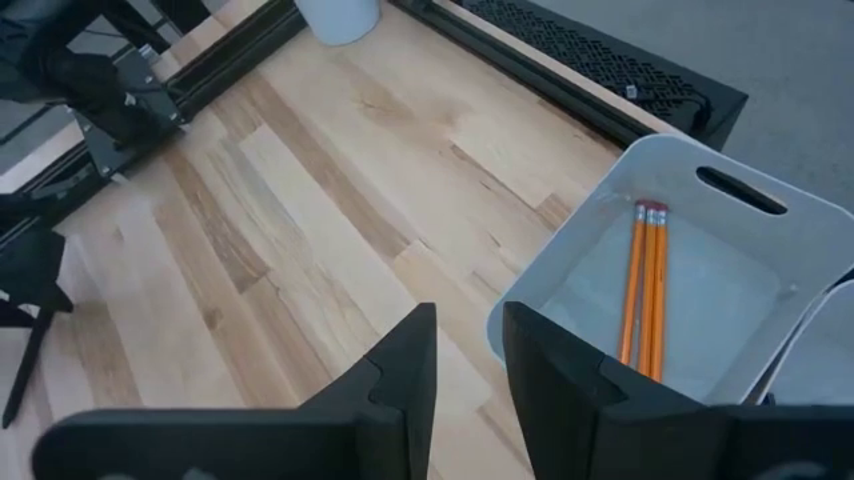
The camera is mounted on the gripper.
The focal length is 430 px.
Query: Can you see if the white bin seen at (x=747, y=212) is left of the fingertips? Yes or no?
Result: No.
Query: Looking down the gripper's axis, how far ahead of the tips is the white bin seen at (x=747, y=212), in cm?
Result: 18.3 centimetres.
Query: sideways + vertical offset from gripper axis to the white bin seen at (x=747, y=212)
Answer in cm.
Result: 20.5 centimetres right, 2.7 centimetres down.
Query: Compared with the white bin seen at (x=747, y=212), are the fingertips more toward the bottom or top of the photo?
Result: Bottom.
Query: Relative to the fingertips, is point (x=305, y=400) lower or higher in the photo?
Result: Lower.
